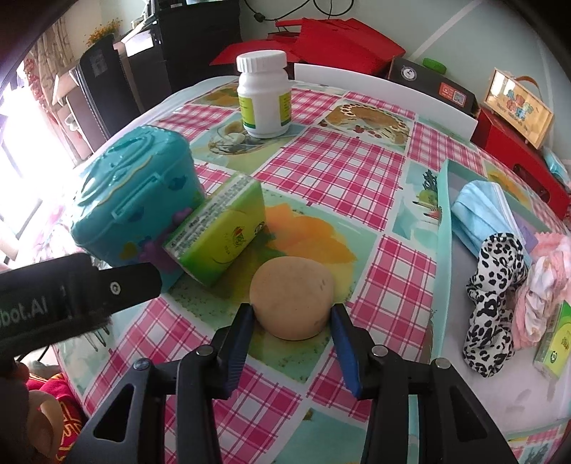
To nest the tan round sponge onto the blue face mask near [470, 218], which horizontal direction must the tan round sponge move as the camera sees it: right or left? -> right
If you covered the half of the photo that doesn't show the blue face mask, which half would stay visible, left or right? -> right
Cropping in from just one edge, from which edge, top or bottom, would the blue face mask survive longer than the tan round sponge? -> bottom
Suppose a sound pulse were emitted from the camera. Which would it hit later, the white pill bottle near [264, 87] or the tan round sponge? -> the white pill bottle
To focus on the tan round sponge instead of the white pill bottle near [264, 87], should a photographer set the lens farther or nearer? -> nearer
